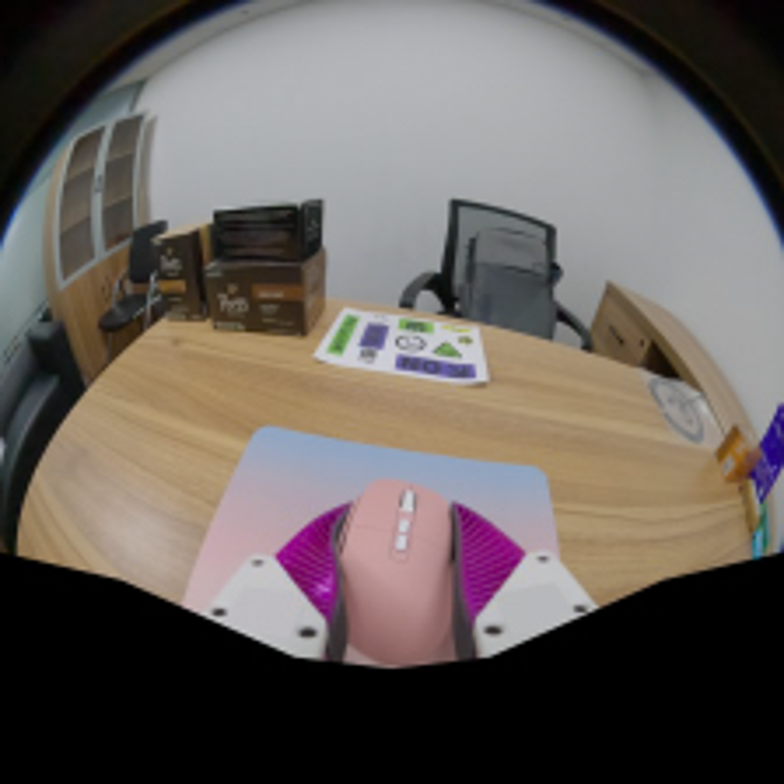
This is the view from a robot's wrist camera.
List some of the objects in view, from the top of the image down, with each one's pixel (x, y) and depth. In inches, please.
- black box: [285, 232], 12.1 in
- brown cardboard box: [180, 257], 13.1 in
- black office chair: [498, 267], 35.4 in
- brown cardboard box: [288, 299], 13.9 in
- wooden drawer cabinet: [614, 334], 37.1 in
- white sticker sheet: [362, 341], 15.2 in

